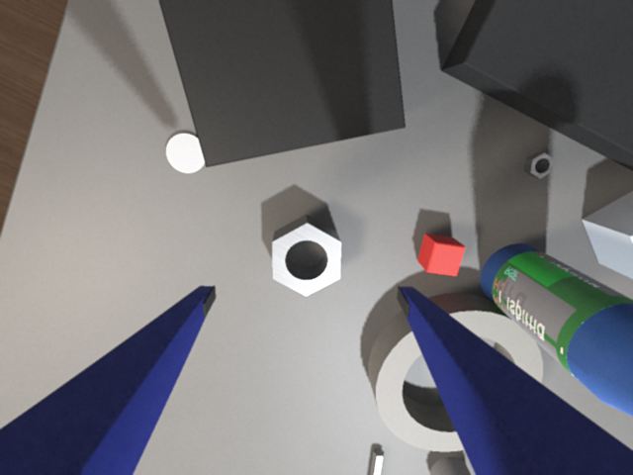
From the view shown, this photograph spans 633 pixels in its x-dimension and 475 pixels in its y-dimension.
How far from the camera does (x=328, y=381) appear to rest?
25.6 cm

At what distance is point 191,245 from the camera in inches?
8.61

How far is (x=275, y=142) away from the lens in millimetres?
158

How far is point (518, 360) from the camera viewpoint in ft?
0.755

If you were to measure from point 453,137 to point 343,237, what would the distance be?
0.283 ft

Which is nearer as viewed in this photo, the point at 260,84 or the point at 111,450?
the point at 111,450

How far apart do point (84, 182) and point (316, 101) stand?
143mm

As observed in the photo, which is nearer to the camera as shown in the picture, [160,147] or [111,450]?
[111,450]

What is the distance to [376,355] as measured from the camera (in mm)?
238

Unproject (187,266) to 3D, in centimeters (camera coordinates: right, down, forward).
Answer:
(-8.0, 1.8, 22.3)

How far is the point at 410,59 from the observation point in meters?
0.194

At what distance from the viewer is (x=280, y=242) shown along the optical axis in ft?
0.656

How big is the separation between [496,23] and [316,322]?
0.625ft

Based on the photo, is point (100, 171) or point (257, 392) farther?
point (257, 392)

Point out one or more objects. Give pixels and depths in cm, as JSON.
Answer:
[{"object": "box", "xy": [285, 72], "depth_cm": 15.0}, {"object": "block", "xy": [440, 254], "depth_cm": 21.0}, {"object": "nut", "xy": [315, 272], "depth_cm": 21.6}, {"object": "bottle", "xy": [567, 318], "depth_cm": 16.5}, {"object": "coin", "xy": [185, 152], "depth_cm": 20.0}]

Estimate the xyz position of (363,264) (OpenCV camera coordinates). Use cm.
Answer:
(3.0, 1.7, 22.9)

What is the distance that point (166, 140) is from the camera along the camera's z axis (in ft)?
0.654

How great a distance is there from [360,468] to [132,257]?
9.18 inches
